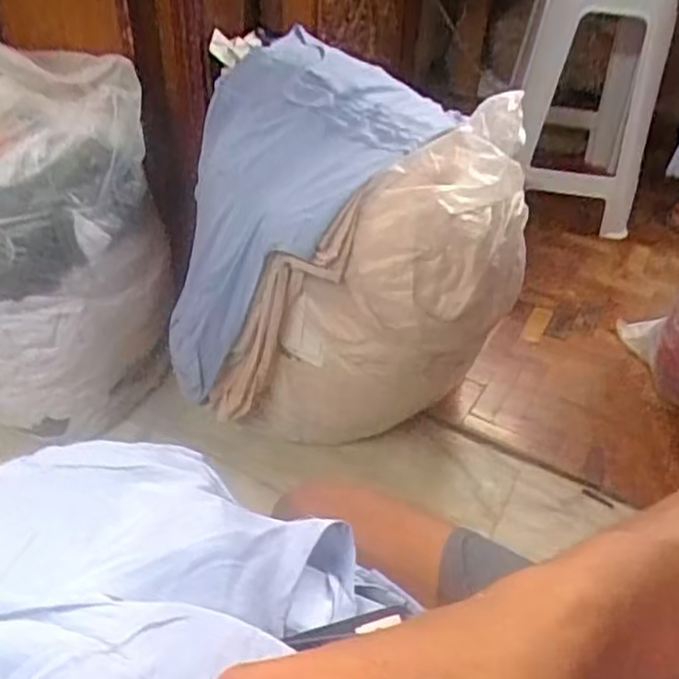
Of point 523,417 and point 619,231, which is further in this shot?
point 619,231

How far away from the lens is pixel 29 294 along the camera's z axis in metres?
1.055

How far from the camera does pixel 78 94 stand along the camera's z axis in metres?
1.015

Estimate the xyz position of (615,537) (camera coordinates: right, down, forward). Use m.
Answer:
(0.100, 0.072, 0.258)

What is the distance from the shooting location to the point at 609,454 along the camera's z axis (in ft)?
4.363

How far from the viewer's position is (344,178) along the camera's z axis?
1.036m

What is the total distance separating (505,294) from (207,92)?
22.02 inches

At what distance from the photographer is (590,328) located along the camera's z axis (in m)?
1.599

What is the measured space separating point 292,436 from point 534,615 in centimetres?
108.6

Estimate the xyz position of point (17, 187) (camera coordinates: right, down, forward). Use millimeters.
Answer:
(-437, -207, 966)

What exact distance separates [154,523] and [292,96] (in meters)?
0.851

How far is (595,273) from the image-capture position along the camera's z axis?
1.750m

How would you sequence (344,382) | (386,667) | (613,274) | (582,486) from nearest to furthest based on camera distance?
(386,667) < (344,382) < (582,486) < (613,274)

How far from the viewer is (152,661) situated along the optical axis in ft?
0.943

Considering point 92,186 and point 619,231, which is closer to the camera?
point 92,186

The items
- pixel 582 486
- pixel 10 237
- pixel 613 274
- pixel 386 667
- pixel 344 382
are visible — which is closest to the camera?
pixel 386 667

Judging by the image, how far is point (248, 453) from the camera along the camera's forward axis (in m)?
1.285

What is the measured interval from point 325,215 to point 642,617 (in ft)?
2.751

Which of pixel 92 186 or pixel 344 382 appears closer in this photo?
pixel 92 186

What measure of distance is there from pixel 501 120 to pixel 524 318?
24.13 inches

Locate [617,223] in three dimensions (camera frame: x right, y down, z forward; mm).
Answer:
(753, -315, 1921)

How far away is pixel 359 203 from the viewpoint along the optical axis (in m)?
0.981

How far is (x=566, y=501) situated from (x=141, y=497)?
3.247ft
